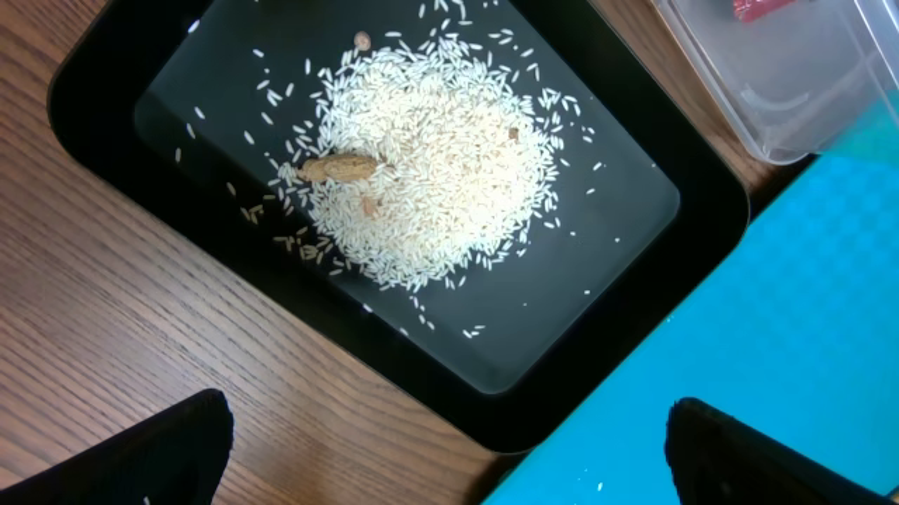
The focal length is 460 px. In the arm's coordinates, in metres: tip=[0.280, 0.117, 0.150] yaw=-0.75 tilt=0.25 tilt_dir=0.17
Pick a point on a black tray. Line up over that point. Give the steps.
Black tray: pixel (507, 386)
Going straight down, the gripper lands at: (404, 245)
Gap right in the picture ~ 0.060 m
Gap up in the picture ~ -0.091 m
Picture right, in the arm's axes = (cos(yaw), sin(yaw)) = (cos(-0.75), sin(-0.75)) = (0.732, -0.682)
Picture up, in the arm's axes = (-sin(yaw), cos(yaw)) = (0.682, 0.732)
Move = gap right * picture right + gap up * picture up = 0.060 * (0.732, -0.682) + (-0.091) * (0.682, 0.732) = (-0.018, -0.108) m
Target = tip + move = (0.280, 0.117) + (-0.018, -0.108) = (0.262, 0.009) m
Distance to move = sqrt((-0.018)**2 + (-0.108)**2) = 0.109 m
Lined up to begin with (within 0.02 m)? 0.109 >= 0.02, so no
